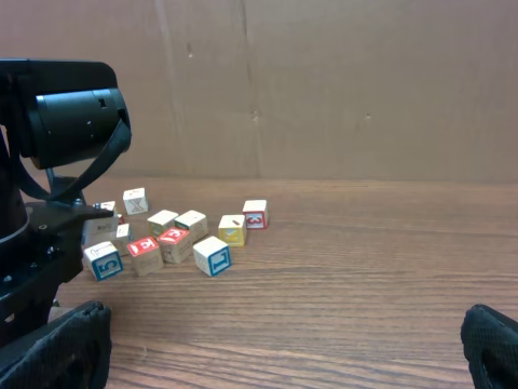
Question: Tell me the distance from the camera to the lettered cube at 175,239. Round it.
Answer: 17 inches

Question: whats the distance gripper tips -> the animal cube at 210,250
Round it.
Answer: 12 inches

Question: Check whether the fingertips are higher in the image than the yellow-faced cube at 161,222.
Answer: no

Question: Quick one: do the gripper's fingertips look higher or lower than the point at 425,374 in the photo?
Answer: higher

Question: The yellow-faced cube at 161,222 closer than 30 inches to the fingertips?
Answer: yes

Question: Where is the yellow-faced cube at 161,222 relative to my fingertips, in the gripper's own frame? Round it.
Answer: left by 7 inches, down by 6 inches, forward by 13 inches

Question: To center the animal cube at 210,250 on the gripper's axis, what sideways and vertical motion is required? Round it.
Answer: left by 4 inches, down by 6 inches

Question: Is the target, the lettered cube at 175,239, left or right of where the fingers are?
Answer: left

